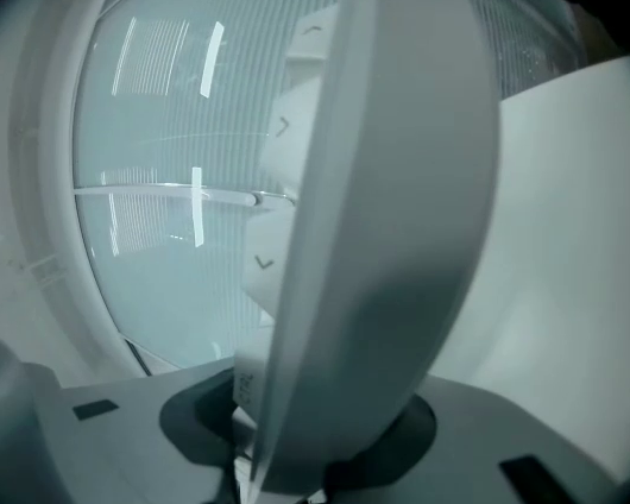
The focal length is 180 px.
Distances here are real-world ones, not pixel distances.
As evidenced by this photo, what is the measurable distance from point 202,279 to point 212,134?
0.43 meters

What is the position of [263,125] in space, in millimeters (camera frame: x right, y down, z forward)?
(-113, -290, 355)

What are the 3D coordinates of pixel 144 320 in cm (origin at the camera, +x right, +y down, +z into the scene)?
(-85.3, 33.5, 64.1)

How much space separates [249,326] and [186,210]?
0.43 metres

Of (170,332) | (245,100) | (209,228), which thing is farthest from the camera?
(170,332)

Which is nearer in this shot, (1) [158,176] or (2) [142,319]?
(1) [158,176]

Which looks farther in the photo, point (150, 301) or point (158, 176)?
point (150, 301)

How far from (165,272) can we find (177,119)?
50.6 cm

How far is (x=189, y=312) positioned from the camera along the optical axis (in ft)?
1.89

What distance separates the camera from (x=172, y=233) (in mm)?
476

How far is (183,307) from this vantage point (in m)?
0.57

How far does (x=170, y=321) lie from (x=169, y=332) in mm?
89

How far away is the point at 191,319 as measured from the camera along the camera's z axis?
0.59m

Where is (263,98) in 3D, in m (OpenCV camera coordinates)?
(-0.111, -0.352, 0.330)

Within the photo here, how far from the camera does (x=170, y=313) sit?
1.949 feet

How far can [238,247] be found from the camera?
1.555 ft

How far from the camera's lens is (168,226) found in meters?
0.47

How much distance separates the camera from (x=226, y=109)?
1.127ft

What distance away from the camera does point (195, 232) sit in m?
0.47

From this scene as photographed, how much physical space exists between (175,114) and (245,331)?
720 millimetres

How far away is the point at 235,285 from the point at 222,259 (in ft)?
0.30

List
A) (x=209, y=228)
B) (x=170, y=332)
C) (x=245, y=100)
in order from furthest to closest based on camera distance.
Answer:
(x=170, y=332)
(x=209, y=228)
(x=245, y=100)
